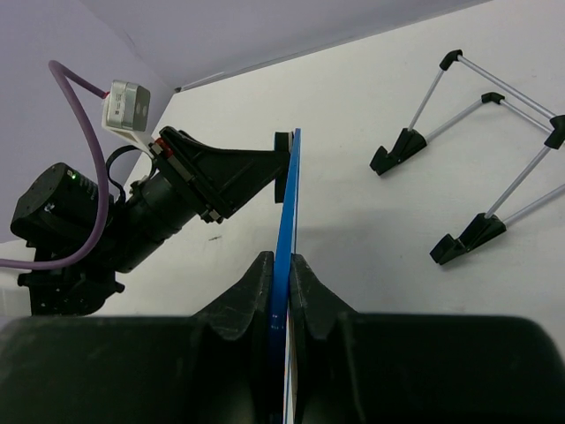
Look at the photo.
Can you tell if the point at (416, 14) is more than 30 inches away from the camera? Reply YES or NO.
NO.
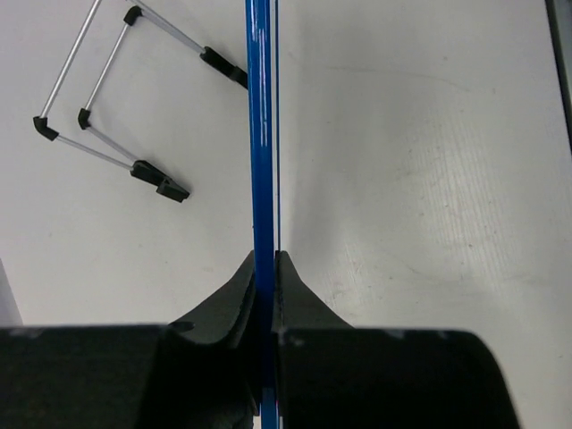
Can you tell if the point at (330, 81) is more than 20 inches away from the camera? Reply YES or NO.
NO.
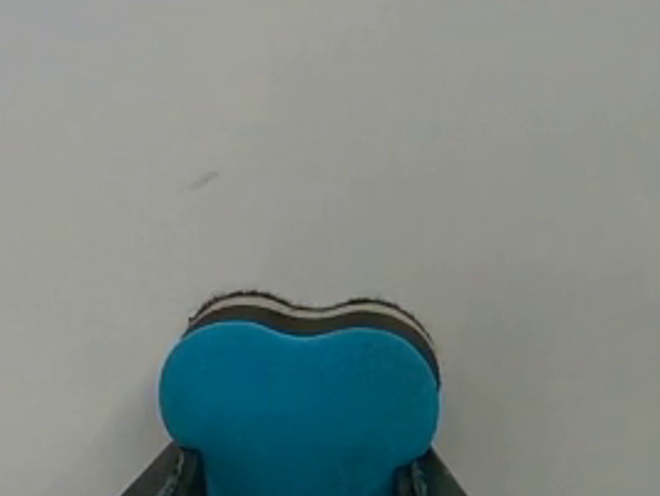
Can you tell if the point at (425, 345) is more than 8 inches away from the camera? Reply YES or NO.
NO.
